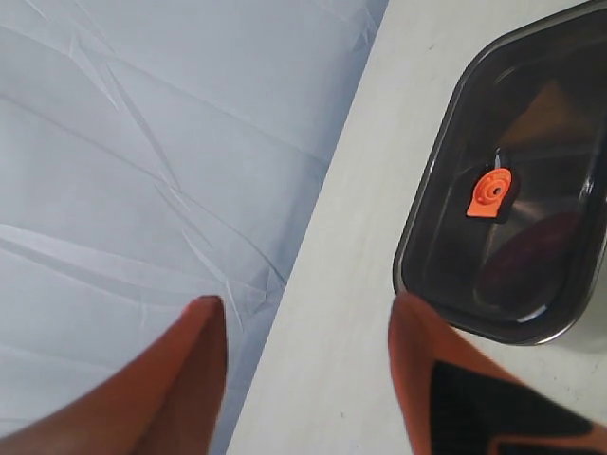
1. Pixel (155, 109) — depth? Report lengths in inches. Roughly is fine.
26 in
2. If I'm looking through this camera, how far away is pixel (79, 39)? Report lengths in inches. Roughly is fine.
23 in
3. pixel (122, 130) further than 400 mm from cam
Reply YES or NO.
YES
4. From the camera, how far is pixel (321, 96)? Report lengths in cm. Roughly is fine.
79 cm
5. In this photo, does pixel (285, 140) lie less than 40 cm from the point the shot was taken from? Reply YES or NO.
NO
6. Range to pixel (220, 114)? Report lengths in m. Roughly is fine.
0.70 m
